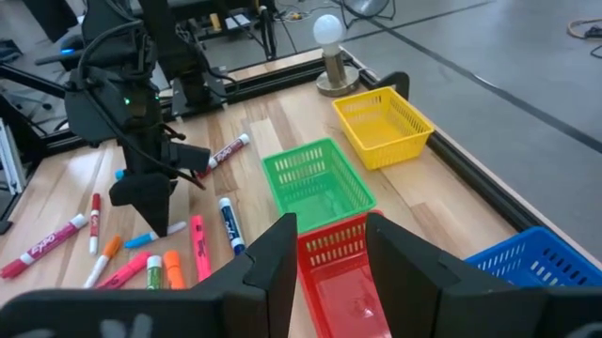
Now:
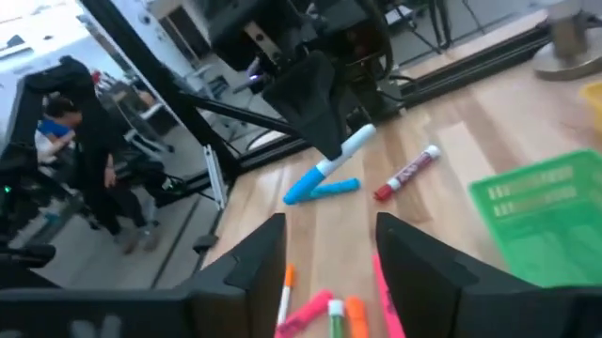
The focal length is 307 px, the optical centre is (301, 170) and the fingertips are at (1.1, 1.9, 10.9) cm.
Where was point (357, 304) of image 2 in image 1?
[174, 256]
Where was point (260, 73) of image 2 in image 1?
[75, 47]
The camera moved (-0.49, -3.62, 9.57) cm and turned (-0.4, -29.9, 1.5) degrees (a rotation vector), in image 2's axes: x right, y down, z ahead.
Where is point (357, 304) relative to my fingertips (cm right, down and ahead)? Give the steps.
In image 1: (174, 256)
Lens distortion: small
Corrected for the turn = (174, 256) rotated by (0.4, 29.9, -1.5) degrees = (343, 249)
Shift in y = 249 - 304 = -55 px
Pixels from centre = 249 - 170 = 79 px
Depth = (focal length * move down - pixels from centre * move ahead) / shift = (307 * (-3.62) - 79 * 9.57) / (-55) = (-1111.34 - 756.03) / (-55) = -1867.37 / (-55) = 34.0 cm
Right of the camera ~ 6.3 cm
Down from the camera ~ 15.0 cm
Offset = (right, down, depth) - fingertips = (6.3, 15.0, 34.0) - (1.1, 1.9, 10.9) = (5.2, 13.1, 23.1) cm
Is that point where the fingertips would close? no
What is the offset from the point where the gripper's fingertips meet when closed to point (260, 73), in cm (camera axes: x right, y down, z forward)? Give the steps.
In image 1: (75, 47)
Lens distortion: small
Corrected for the turn = (75, 47) rotated by (0.4, 29.9, -1.5) degrees = (264, 71)
Shift in x = 264 - 260 = 4 px, too small to triangulate
Depth by eye ~ 25.1 cm
Right of the camera = (x - centre x) * depth / focal length = (260 - 301) * 25.1 / 307 = -3.4 cm
Down from the camera = (y - centre y) * depth / focal length = (73 - 170) * 25.1 / 307 = -7.9 cm
Offset = (right, down, depth) - fingertips = (-3.4, -7.9, 25.1) - (1.1, 1.9, 10.9) = (-4.5, -9.8, 14.2) cm
Is that point where the fingertips would close? no
